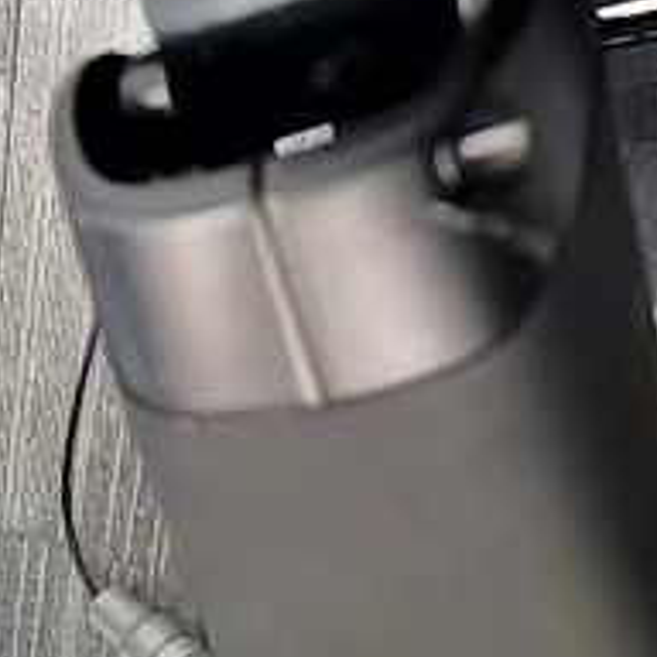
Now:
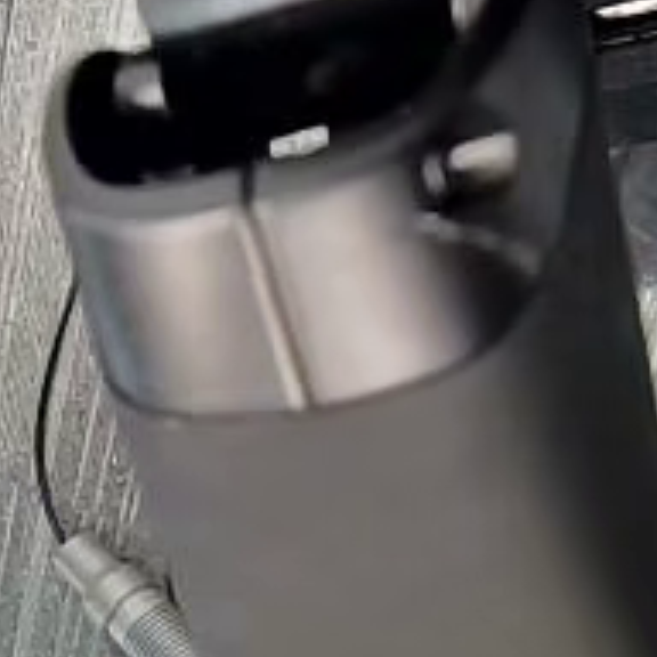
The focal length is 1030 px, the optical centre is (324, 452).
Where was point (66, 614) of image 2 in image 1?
out of view
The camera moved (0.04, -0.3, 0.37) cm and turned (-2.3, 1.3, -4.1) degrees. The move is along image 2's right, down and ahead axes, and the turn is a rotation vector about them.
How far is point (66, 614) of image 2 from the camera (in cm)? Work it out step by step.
Match in image 1: out of view, so can't triangulate
Estimated depth ≈ 71.0 cm
